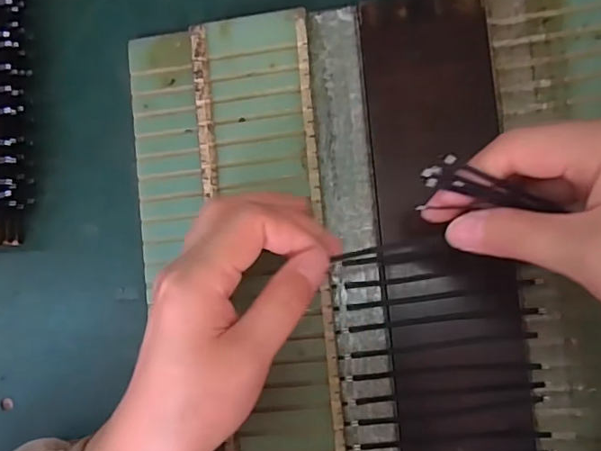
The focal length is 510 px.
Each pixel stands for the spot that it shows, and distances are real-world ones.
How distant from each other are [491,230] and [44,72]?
26.1 cm

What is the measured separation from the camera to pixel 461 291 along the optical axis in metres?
0.265

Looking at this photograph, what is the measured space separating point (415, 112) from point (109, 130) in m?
0.170

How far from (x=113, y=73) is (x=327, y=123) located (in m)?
0.125

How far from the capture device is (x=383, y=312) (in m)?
0.266

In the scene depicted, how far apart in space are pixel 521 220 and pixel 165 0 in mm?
230

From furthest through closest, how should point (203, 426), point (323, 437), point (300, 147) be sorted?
1. point (300, 147)
2. point (323, 437)
3. point (203, 426)

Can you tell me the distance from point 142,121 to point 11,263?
0.369 feet

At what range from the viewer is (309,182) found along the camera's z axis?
277 millimetres

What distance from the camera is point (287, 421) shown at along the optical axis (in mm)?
255

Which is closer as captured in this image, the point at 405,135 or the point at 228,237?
the point at 228,237

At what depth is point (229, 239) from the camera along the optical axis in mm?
200

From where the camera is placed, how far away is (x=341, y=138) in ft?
0.939

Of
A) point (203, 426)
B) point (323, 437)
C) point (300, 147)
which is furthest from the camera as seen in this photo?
point (300, 147)

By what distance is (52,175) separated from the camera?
29.7 centimetres

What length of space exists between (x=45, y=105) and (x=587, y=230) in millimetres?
284

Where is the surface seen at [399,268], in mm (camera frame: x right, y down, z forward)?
(52, 24, 270)

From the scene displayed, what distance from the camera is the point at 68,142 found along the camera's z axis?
0.982 feet

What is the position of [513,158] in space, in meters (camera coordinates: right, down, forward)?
(0.081, -0.024, 0.206)

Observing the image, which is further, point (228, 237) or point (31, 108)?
point (31, 108)

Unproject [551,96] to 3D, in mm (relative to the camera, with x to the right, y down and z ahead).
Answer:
(128, -64, 282)

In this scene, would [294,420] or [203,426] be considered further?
[294,420]

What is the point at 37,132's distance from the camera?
300mm
